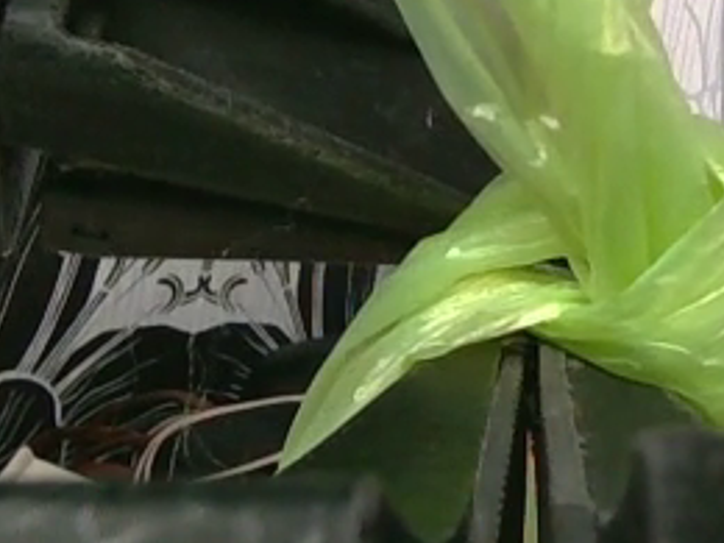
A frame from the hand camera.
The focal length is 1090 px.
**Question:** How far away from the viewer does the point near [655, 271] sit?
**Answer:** Around 11.5 centimeters.

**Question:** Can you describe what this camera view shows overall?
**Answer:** Shiny, twisted translucent plastic stands out on the right, with dark gripper parts visible along the bottom edge. A large dark object crosses the upper left. Behind it are a black-and-white patterned surface and some thin pinkish and reddish-brown strands or cords.

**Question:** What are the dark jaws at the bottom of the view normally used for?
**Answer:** Gripping and holding objects

